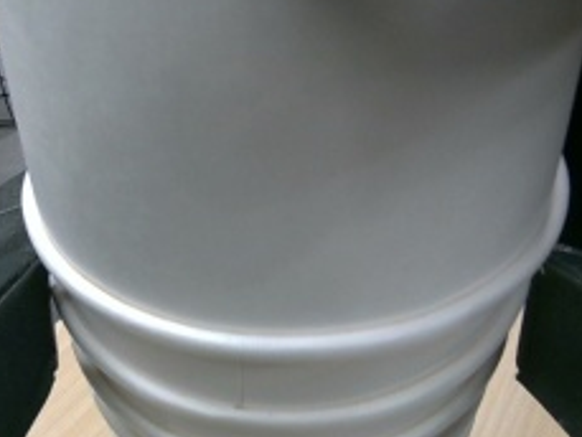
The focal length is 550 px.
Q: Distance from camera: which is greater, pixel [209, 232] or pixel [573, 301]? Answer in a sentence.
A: Comparing pixel [209, 232] with pixel [573, 301], the object at greater depth is pixel [573, 301].
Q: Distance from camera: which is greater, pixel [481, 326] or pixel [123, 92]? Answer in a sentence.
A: Comparing pixel [481, 326] with pixel [123, 92], the object at greater depth is pixel [481, 326].
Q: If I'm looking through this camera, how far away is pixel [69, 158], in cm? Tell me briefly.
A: The depth at pixel [69, 158] is 6.1 centimetres.
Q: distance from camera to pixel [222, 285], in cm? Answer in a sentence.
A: The distance between the camera and pixel [222, 285] comes out to 6.4 centimetres.
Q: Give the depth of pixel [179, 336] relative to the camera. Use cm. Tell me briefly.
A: The camera sees pixel [179, 336] at a depth of 6.7 centimetres.
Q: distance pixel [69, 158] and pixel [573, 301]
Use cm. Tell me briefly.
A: The straight-line distance between pixel [69, 158] and pixel [573, 301] is 7.4 centimetres.
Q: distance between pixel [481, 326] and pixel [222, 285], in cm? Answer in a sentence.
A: Measured in 3D, the distance from pixel [481, 326] to pixel [222, 285] is 3.6 centimetres.
